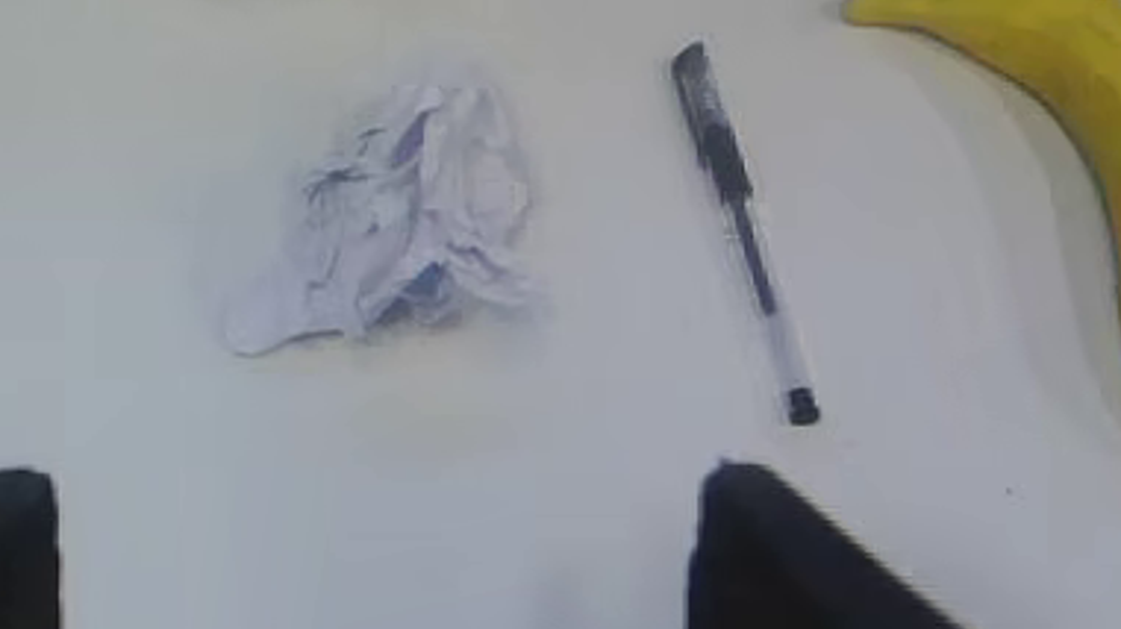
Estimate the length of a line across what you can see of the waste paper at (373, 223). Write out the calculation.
True size ~ 6.8 cm
Endpoints: (358, 120), (390, 329)
Size in pixels = sqrt((390 - 358)**2 + (329 - 120)**2) = 211 px
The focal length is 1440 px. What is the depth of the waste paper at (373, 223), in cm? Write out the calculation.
Depth = focal length * true size / size in pixels = 1440 * 6.8 / 211 = 46.4 cm
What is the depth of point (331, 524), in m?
0.401
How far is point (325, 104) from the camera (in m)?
0.496
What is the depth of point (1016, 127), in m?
0.506
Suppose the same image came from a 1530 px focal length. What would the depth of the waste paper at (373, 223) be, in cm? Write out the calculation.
Depth = focal length * true size / size in pixels = 1530 * 6.8 / 211 = 49.3 cm
